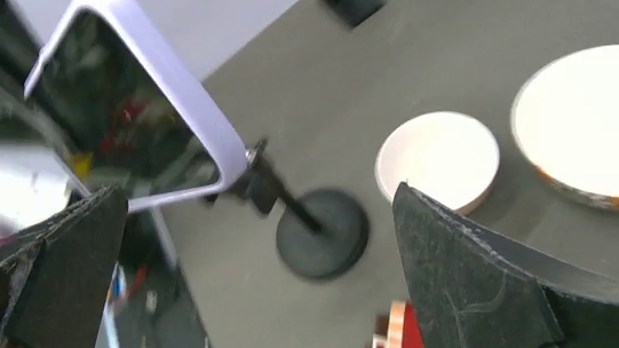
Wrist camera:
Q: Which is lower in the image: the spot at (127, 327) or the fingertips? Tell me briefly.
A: In the image, the spot at (127, 327) appears lower than the fingertips.
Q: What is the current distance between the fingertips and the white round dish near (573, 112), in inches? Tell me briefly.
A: Close to 16.4 inches.
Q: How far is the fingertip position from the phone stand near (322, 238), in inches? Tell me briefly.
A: 15.1 inches from the fingertips.
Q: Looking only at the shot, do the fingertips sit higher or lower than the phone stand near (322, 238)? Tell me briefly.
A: The fingertips are higher in the shot.
